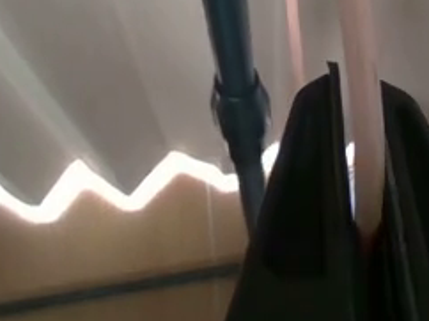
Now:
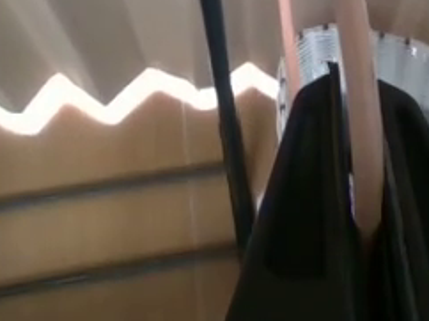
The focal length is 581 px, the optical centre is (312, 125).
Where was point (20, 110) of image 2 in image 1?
[35, 201]
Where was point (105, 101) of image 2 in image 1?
[125, 190]
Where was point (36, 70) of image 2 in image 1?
[52, 157]
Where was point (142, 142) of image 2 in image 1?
[166, 233]
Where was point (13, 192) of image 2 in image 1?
[30, 289]
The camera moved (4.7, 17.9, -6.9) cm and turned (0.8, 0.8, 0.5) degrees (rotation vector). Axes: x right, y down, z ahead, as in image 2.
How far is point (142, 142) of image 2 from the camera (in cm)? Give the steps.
Same point in image 1: (166, 233)
Lens distortion: small
With the camera's turn undone = (166, 233) rotated by (-0.8, -0.8, -0.5) degrees = (158, 243)
Disparity in y = 243 - 142 = 101 px
Pixels from centre = 243 - 125 = 118 px
Depth = (focal length * move down - pixels from centre * move ahead) / disparity = (581 * 17.9 - 118 * (-6.9)) / 101 = (10399.9 - (-814.2)) / 101 = 11214.1 / 101 = 111.0 cm
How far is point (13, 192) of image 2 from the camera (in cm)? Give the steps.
Same point in image 1: (30, 289)
Lens distortion: small
With the camera's turn undone = (30, 289) rotated by (-0.8, -0.8, -0.5) degrees = (20, 301)
Disparity in y = 301 - 192 = 109 px
Pixels from centre = 301 - 125 = 176 px
Depth = (focal length * move down - pixels from centre * move ahead) / disparity = (581 * 17.9 - 176 * (-6.9)) / 109 = (10399.9 - (-1214.4)) / 109 = 11614.3 / 109 = 106.6 cm
